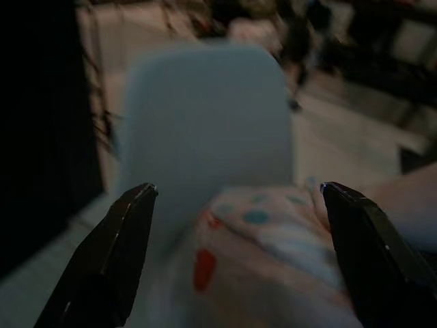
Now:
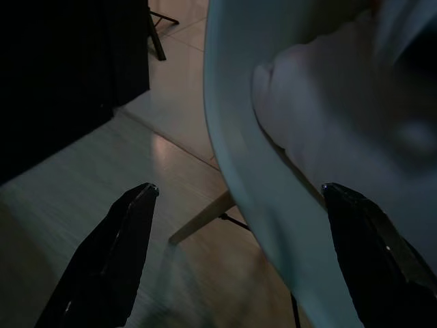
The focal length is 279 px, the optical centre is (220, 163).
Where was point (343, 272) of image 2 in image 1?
on the gripper
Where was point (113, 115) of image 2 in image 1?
[69, 224]
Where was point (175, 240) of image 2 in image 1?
out of view
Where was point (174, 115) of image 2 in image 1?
hidden
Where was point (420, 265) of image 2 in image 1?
on the gripper
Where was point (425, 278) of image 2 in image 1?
on the gripper
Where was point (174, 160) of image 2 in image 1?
hidden
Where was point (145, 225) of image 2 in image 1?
on the gripper
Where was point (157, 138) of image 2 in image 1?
hidden
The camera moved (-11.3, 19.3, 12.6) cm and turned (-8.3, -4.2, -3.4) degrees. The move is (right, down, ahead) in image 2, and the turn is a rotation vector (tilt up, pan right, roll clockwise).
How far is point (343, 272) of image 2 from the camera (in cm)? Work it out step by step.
Same point in image 1: it moves with the camera, so can't triangulate
Estimated depth ≈ 9.2 cm
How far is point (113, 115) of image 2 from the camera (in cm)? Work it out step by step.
Same point in image 1: (69, 224)
Lens distortion: small
Without the rotation = (69, 224) rotated by (8.3, 4.2, 3.4) degrees = (95, 173)
Disparity in y = 173 − 115 = 58 px
Pixels from centre = 173 − 163 = 10 px
Depth = (focal length × move down − pixels from centre × move ahead) / disparity = (279 × 19.3 − 10 × 12.6) / 58 = (5384.7 − 126) / 58 = 5258.7 / 58 = 90.7 cm
